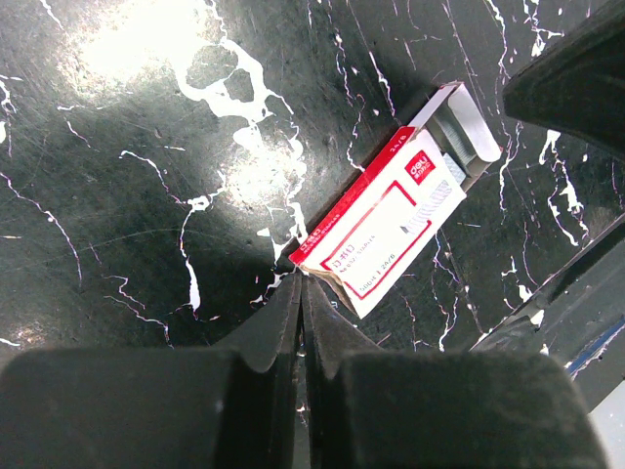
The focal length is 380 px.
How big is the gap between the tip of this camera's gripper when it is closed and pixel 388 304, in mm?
48

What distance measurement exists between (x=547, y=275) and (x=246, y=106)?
0.620ft

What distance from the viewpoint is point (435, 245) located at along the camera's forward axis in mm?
174

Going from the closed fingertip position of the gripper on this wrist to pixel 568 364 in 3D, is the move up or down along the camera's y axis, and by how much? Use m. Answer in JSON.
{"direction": "down", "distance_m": 0.067}

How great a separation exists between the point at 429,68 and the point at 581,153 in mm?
108

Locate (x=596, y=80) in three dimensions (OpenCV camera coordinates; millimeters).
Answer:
(80, -43, 104)

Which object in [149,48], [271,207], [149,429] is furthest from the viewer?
[271,207]

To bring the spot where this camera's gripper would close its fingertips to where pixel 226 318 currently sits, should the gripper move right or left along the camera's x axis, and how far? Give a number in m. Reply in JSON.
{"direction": "left", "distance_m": 0.028}

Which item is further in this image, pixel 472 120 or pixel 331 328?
pixel 472 120

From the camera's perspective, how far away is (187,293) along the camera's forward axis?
13.6cm

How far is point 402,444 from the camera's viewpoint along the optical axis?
29 millimetres

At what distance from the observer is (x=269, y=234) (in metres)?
0.142

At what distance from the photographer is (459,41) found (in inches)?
5.88

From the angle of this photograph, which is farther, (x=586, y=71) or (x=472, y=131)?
(x=472, y=131)

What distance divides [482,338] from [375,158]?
12.4 cm

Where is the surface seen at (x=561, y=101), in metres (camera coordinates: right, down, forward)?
(0.079, -0.042, 0.116)

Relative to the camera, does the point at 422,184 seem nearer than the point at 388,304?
Yes

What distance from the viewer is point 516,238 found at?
194mm

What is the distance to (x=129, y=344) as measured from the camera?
133 mm

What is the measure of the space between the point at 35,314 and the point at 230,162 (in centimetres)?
7.8

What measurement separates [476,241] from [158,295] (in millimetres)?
144

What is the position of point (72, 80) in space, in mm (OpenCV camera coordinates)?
(-65, -44, 106)

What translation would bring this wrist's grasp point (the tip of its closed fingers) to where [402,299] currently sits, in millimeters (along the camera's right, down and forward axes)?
(47, 10, 27)

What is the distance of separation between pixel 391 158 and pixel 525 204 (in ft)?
0.308

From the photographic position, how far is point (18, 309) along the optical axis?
11.7cm

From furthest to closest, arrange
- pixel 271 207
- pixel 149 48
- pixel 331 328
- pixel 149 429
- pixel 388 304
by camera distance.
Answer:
1. pixel 388 304
2. pixel 271 207
3. pixel 149 48
4. pixel 331 328
5. pixel 149 429

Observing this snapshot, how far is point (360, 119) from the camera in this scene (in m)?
0.143
